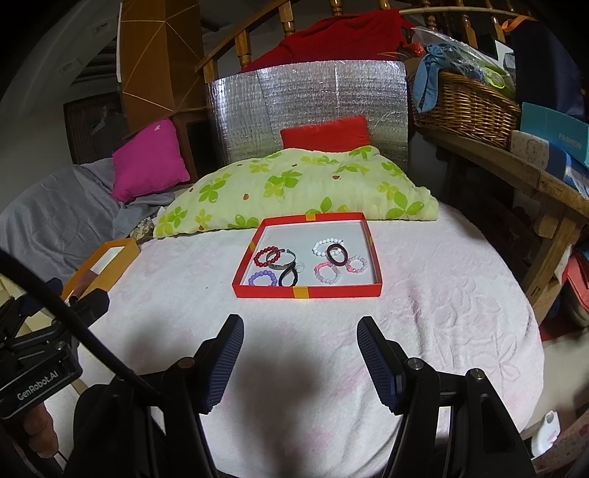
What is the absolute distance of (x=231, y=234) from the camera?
0.62 meters

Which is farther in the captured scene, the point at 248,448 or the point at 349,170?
the point at 349,170

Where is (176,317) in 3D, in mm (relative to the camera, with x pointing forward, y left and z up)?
(386, 238, -115)

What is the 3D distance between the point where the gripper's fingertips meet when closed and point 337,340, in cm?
21.2

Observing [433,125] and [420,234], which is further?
[433,125]

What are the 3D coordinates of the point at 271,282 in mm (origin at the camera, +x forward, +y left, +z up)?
(422, 50, -43)

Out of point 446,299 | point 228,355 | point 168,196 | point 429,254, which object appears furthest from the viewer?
point 168,196

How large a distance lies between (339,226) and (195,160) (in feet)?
2.91

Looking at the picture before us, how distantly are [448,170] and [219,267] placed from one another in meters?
1.16

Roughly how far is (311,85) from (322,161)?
481 mm

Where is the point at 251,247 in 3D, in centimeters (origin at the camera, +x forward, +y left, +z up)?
(50.7, 10.7, 2.6)

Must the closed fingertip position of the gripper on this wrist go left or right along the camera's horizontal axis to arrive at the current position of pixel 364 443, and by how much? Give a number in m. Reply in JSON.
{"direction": "right", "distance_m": 0.078}

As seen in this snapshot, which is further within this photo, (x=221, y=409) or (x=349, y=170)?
(x=349, y=170)

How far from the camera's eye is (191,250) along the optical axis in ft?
1.90

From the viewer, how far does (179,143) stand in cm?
86.4

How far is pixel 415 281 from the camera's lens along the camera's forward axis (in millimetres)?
391

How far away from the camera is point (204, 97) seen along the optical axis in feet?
3.12

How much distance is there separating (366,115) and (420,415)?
1.14 metres

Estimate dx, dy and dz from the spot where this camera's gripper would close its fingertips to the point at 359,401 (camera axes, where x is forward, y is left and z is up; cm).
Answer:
(10.9, -7.6, -14.4)

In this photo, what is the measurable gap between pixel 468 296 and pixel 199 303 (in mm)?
525

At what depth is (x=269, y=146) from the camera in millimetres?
1071

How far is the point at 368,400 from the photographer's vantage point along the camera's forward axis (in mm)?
236

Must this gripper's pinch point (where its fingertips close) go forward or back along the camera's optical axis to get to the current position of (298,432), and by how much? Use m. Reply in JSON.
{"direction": "forward", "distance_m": 0.087}

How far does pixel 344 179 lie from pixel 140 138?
0.95 m

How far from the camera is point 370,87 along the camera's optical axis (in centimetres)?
77.7

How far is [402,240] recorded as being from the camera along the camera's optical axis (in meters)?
0.50

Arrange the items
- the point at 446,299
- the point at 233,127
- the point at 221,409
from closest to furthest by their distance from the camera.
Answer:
1. the point at 221,409
2. the point at 446,299
3. the point at 233,127
